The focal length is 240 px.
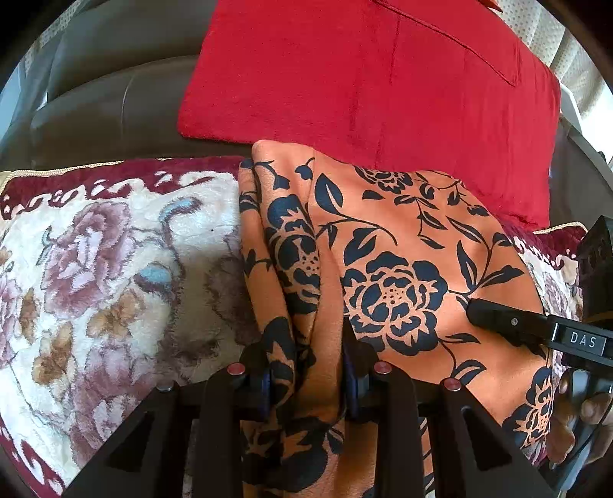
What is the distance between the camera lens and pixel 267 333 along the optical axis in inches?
3.61

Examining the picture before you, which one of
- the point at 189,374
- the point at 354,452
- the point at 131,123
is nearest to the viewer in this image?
the point at 354,452

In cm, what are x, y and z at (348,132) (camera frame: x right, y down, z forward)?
(5.9, -17.7, 28.0)

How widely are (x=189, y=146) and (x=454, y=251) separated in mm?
319

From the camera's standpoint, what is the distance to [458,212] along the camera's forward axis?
0.636ft

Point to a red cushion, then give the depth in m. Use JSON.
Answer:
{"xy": [364, 77], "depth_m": 0.245}

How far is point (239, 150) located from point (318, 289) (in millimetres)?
243

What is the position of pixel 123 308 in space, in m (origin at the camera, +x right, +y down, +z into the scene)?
(-0.127, 0.031, 0.128)

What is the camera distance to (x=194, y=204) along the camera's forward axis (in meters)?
0.177

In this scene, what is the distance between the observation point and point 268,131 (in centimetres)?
26.1

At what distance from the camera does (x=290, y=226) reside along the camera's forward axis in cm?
11.9

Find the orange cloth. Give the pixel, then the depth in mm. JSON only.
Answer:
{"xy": [402, 245], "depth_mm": 163}

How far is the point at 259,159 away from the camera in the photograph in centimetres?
15.6

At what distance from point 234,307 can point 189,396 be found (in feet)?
0.237

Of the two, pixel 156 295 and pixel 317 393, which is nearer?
pixel 317 393

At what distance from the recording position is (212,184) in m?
0.198

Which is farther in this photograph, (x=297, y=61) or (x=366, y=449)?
(x=297, y=61)

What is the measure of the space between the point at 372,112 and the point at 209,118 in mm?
218

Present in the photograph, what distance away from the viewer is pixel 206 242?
15.9 centimetres

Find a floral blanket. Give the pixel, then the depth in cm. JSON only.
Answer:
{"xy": [115, 268], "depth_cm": 14.5}
